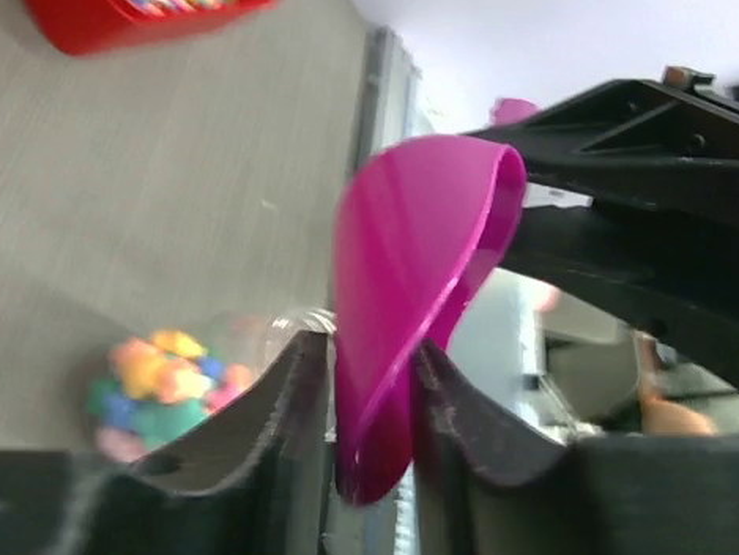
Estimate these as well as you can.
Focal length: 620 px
The glossy magenta plastic scoop at (x=418, y=254) or the spot at (x=224, y=219), farther from camera?
1. the spot at (x=224, y=219)
2. the glossy magenta plastic scoop at (x=418, y=254)
1. the spot at (x=224, y=219)
Range to the spot at (x=273, y=63)?
1. 26.0cm
2. 54.0cm
3. 233.3cm
4. 112.2cm
2. 54.0cm
Tell me the distance from the camera to the spot at (x=293, y=248).
1. 24.5cm
2. 51.1cm
2. 51.1cm
